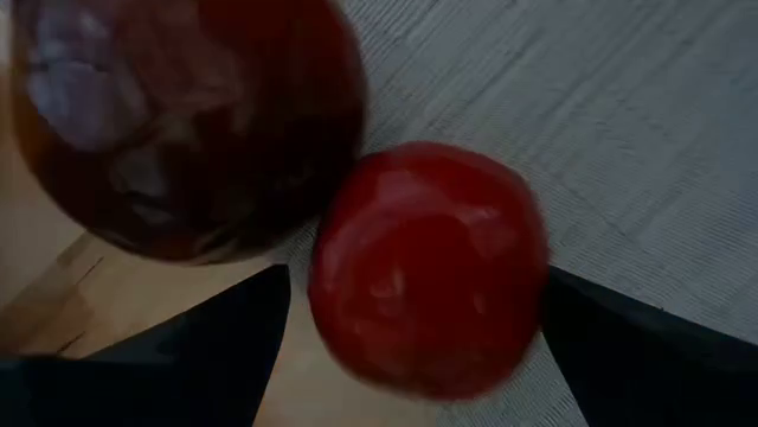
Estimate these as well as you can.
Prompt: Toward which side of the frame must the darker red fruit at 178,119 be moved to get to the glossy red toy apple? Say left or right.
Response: right

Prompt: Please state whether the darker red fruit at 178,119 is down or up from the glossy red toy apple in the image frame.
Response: up

